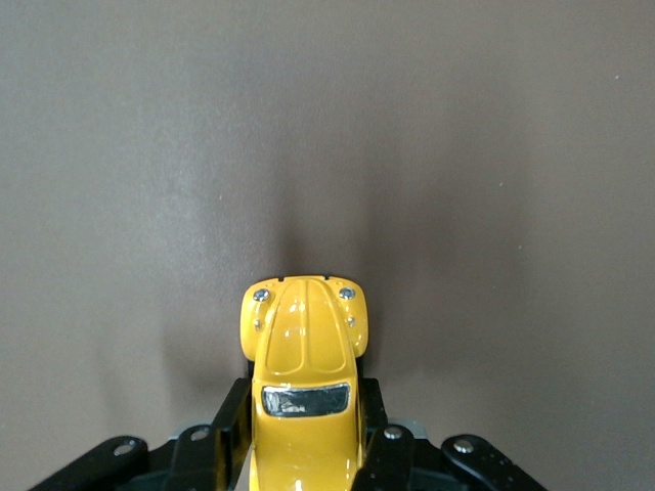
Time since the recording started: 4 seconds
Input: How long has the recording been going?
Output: 4 seconds
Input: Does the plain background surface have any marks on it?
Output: A few tiny pale specks
Input: Find the depth of pixel <289, 207>. (in cm)
Output: Its depth is about 15.5 centimeters.
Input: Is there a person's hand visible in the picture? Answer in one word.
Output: No
Input: I'm wondering how far the yellow beetle car located at <305, 393> is from pixel <522, 148>. (in cm)
Output: I get 12.8 centimeters.
Input: how far away is the yellow beetle car located at <305, 393> from the camera in this shot
(in cm)
Output: Close to 12.5 centimeters.
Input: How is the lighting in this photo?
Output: The lighting is soft and a bit dim, with blurry shadows on the grey surface.
